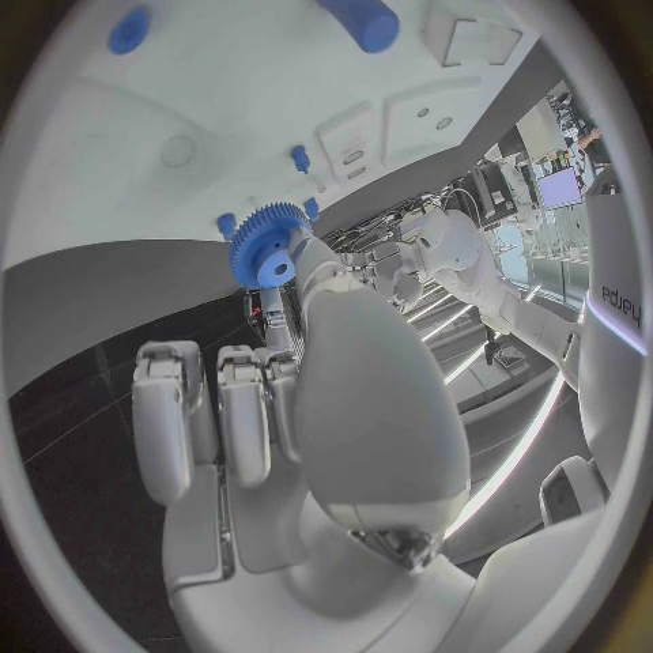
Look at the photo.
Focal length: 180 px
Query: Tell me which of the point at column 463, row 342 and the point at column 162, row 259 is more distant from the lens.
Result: The point at column 463, row 342.
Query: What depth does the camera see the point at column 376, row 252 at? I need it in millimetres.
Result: 307 mm.
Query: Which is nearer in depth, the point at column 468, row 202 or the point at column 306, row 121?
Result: The point at column 306, row 121.
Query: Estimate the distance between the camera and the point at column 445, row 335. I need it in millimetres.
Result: 4198 mm.
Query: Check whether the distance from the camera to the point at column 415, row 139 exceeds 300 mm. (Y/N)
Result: N.
